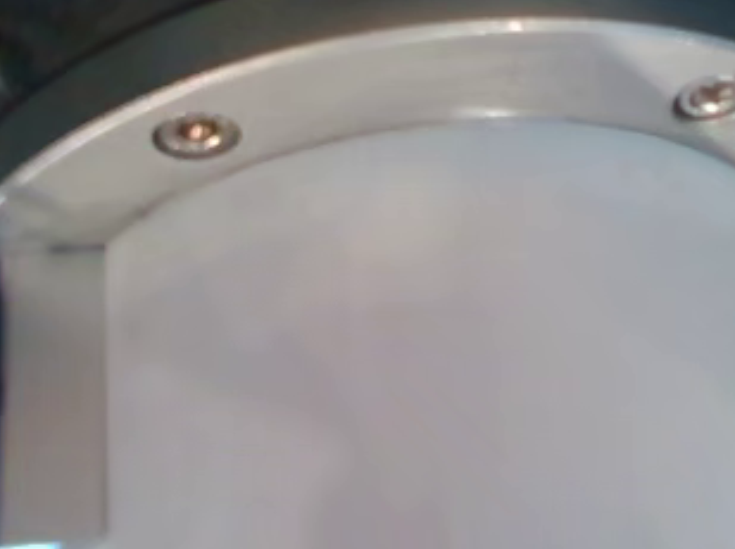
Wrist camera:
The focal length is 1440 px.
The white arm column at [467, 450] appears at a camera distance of 14.6 cm.
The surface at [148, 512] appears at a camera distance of 15.3 cm.
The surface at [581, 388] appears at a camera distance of 14.3 cm.
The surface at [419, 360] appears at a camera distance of 15.1 cm.
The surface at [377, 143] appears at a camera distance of 14.9 cm.
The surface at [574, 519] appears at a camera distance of 14.5 cm.
